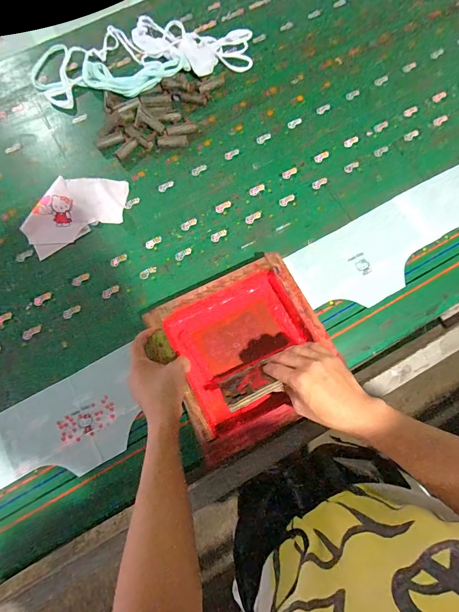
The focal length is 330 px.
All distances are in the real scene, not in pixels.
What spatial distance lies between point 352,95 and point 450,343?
547 millimetres

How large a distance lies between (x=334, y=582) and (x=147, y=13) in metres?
1.096

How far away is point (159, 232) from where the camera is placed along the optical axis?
63.9 cm

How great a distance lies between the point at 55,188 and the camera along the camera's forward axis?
662 millimetres

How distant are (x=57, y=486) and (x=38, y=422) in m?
0.106

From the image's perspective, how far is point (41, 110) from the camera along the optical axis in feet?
2.376

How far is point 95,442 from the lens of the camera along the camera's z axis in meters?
0.536

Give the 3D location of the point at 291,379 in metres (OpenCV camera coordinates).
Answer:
(0.079, 0.093, 0.420)

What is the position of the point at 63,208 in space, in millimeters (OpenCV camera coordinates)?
(-322, -190, 647)

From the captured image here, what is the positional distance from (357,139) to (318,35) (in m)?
0.296

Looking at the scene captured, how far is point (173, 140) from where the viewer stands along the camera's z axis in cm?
68.7

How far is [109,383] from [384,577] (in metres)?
0.440

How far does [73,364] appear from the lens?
22.63 inches

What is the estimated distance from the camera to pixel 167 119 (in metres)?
0.694

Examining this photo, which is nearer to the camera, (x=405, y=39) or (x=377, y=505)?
(x=377, y=505)

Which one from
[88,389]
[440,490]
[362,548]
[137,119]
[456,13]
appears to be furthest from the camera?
[456,13]

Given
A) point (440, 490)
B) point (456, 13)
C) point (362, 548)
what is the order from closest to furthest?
point (362, 548) → point (440, 490) → point (456, 13)

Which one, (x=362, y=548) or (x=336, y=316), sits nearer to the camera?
(x=362, y=548)

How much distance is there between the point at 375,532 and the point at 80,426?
445 millimetres

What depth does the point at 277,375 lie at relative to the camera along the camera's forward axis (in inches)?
17.51

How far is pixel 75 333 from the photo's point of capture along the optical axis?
59.0cm

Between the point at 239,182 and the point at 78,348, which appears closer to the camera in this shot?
the point at 78,348

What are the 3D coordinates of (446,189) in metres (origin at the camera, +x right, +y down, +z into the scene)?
(0.427, -0.229, 0.655)
